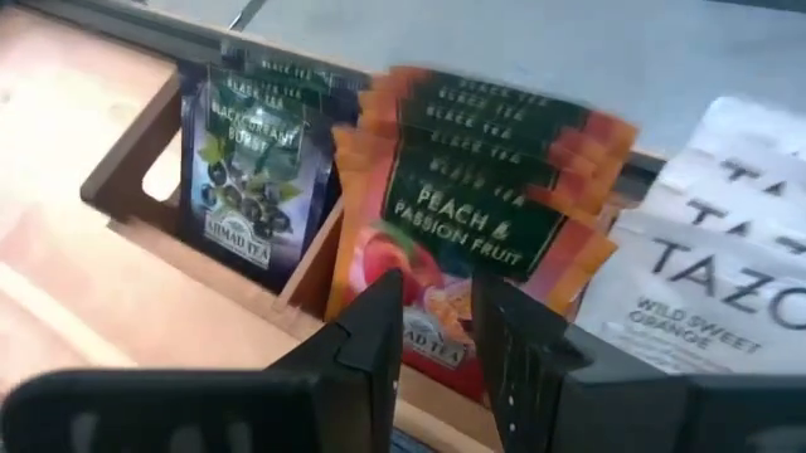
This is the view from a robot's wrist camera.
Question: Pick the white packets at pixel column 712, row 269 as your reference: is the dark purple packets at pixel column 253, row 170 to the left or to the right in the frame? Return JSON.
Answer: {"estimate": "left"}

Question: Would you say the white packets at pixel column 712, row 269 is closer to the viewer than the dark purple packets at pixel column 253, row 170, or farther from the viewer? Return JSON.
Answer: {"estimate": "closer"}

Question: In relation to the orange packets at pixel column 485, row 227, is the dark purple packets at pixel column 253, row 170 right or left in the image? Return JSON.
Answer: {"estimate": "left"}

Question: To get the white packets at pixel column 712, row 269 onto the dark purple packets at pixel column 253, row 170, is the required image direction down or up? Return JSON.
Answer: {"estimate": "up"}

